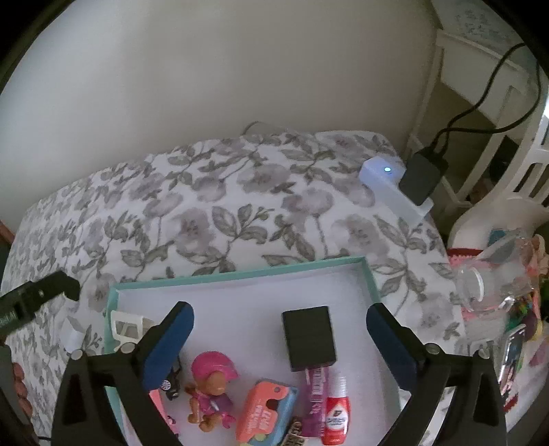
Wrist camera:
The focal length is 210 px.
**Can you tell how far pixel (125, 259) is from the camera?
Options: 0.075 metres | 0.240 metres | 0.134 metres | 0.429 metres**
0.240 metres

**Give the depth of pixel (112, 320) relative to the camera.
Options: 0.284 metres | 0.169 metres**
0.169 metres

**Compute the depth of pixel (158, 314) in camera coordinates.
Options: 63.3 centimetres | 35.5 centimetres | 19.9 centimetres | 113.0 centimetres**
19.9 centimetres

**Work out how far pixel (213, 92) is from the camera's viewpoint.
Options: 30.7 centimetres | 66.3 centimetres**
30.7 centimetres

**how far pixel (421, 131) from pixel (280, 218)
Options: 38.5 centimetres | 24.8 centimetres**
38.5 centimetres

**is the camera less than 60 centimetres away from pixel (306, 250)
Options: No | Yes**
Yes

